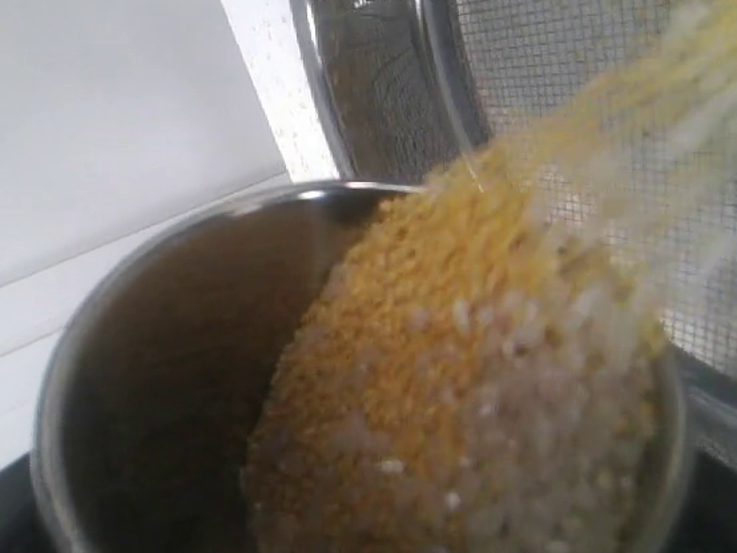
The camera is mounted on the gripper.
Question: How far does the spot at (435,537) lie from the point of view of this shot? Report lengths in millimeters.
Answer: About 70 mm.

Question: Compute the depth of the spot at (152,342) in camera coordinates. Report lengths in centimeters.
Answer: 10.0 cm, roughly.

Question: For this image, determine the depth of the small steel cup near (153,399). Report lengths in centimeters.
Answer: Somewhere near 10.2 cm.

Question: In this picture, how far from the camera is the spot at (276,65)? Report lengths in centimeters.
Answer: About 32.3 cm.

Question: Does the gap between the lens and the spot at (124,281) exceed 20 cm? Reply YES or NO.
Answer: NO

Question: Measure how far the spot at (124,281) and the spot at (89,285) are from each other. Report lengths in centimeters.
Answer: About 65.5 cm apart.

